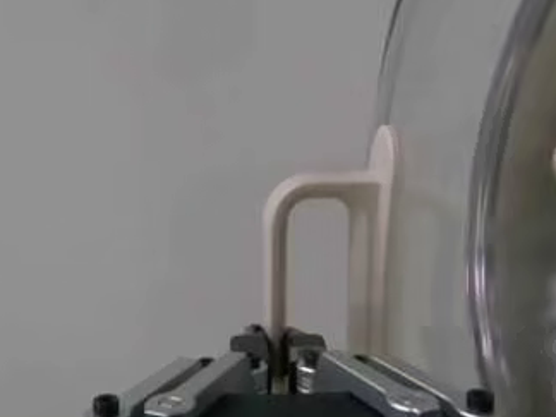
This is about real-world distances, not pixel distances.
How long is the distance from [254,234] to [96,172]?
0.166 m

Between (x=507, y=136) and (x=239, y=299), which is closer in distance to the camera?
(x=507, y=136)

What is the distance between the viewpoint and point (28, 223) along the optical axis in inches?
21.55

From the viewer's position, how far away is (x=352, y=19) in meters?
0.528

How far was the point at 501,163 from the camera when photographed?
0.371m

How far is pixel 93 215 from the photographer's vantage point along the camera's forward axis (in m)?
0.547

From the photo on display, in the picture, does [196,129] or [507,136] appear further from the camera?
[196,129]

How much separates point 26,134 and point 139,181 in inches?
4.73

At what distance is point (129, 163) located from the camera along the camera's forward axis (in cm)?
54.2

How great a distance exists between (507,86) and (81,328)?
444 millimetres

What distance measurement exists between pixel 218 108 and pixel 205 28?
7.6 cm

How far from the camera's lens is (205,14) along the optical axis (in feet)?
1.722

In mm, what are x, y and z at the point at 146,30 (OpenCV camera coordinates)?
(-125, -168, 526)

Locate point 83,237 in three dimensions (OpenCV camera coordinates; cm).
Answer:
(-19.4, 2.9, 55.0)

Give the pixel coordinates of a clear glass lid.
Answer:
(447,145)

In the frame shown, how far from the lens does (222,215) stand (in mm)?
549

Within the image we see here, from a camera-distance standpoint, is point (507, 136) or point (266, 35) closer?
point (507, 136)

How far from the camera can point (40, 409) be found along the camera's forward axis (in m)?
0.571
